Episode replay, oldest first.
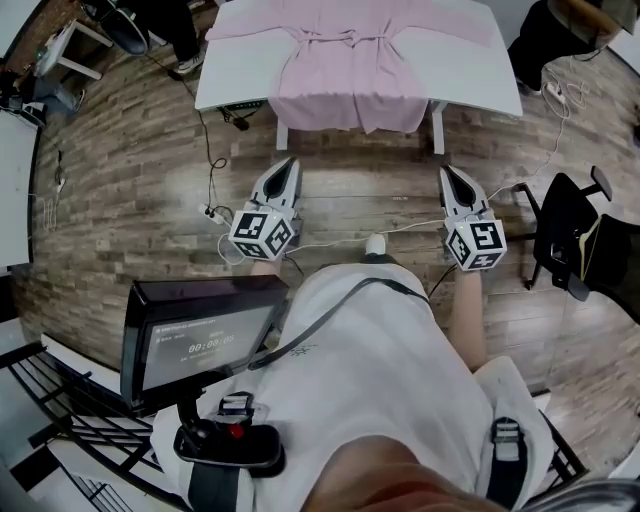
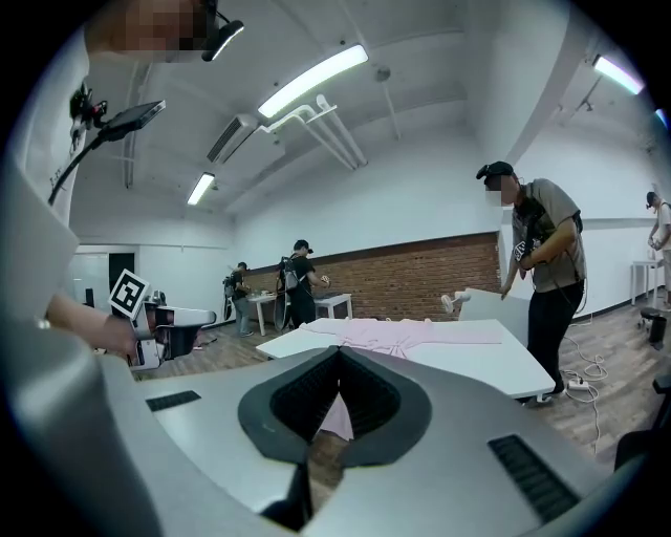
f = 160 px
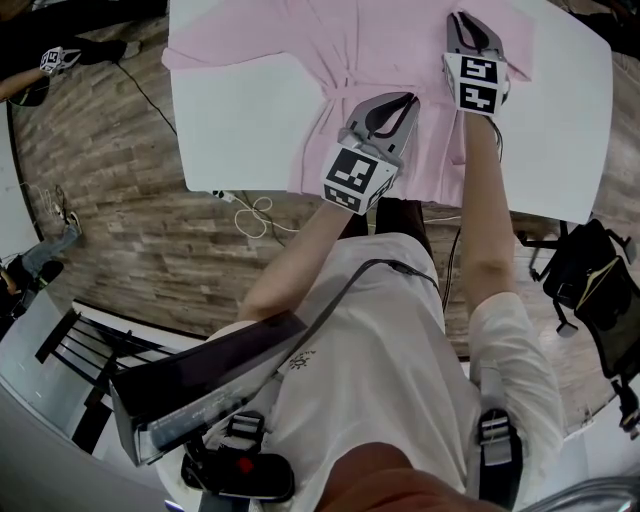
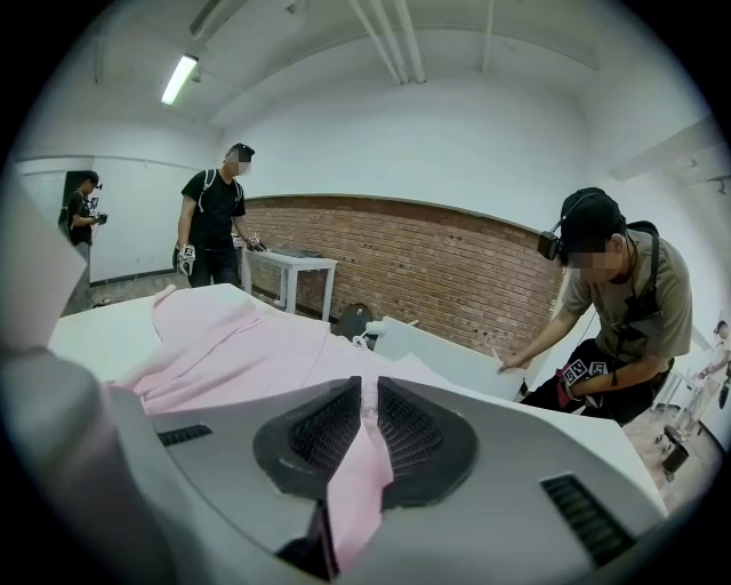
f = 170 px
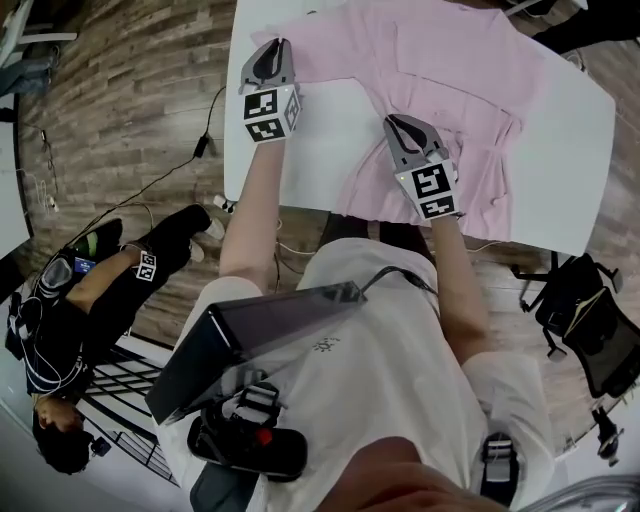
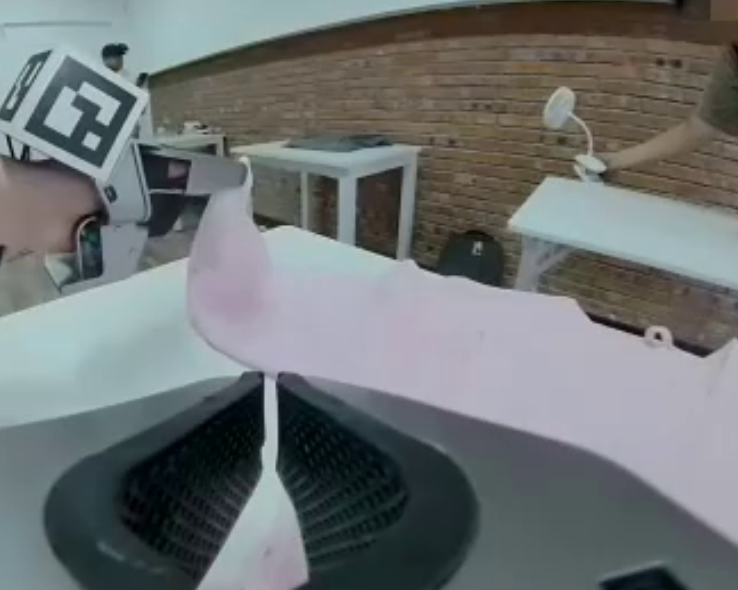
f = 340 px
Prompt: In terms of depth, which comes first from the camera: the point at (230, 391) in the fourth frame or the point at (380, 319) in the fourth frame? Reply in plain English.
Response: Of the point at (230, 391) in the fourth frame and the point at (380, 319) in the fourth frame, the camera is closer to the point at (230, 391) in the fourth frame.

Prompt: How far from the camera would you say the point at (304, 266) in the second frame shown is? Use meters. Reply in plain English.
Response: The point at (304, 266) in the second frame shown lies at roughly 1.82 m from the camera.

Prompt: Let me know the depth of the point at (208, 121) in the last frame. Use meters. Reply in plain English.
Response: The point at (208, 121) in the last frame is at a depth of 2.51 m.

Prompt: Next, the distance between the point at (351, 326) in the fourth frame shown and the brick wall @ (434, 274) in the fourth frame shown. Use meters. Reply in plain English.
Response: The straight-line distance between the point at (351, 326) in the fourth frame shown and the brick wall @ (434, 274) in the fourth frame shown is 0.91 m.

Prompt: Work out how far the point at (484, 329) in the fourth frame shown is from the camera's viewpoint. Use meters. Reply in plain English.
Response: From where the picture was taken, the point at (484, 329) in the fourth frame shown is about 1.40 m away.

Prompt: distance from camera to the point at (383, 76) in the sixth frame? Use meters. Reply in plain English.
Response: Looking through the camera, the point at (383, 76) in the sixth frame is about 1.62 m away.

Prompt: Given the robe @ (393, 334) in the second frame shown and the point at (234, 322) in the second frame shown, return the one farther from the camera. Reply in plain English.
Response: Of the robe @ (393, 334) in the second frame shown and the point at (234, 322) in the second frame shown, the camera is farther from the point at (234, 322) in the second frame shown.

